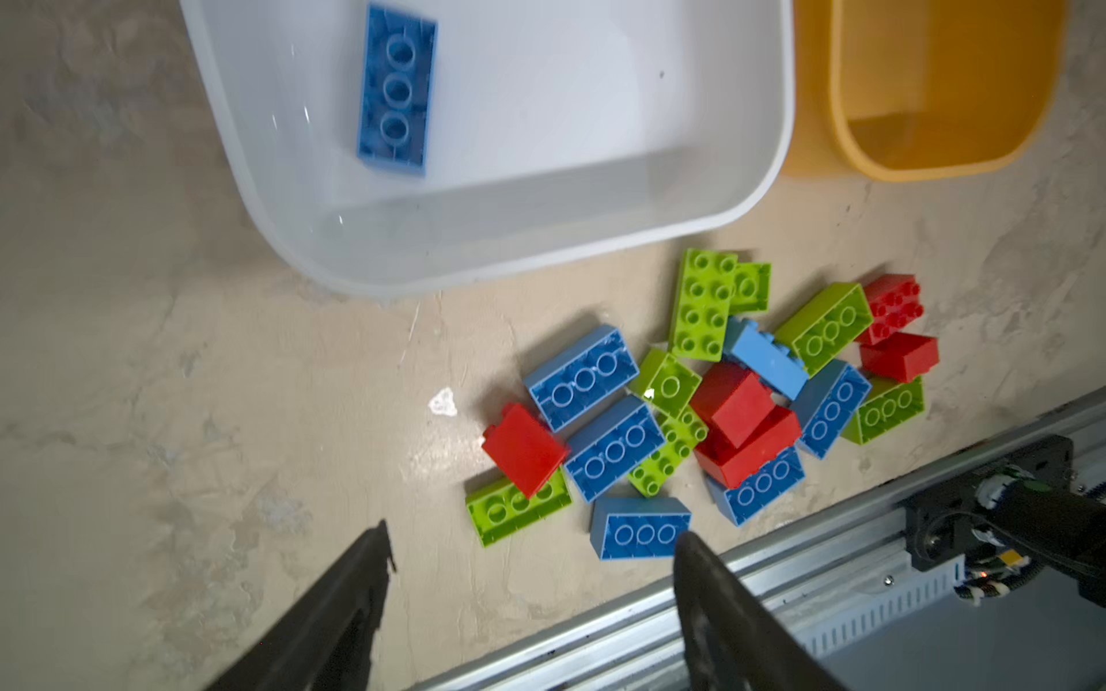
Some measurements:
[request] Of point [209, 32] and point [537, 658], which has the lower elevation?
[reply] point [537, 658]
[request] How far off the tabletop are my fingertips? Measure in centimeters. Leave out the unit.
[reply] 15
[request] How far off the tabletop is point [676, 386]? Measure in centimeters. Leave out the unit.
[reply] 2
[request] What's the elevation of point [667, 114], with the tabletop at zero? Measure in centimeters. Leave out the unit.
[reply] 0
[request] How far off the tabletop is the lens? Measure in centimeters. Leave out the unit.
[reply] 23
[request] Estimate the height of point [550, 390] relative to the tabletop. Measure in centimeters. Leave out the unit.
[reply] 2
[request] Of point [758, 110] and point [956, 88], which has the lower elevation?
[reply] point [956, 88]
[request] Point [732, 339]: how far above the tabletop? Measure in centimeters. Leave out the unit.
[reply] 3
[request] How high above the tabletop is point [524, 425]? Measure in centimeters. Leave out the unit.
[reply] 3
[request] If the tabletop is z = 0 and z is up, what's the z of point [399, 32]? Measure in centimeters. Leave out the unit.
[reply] 2
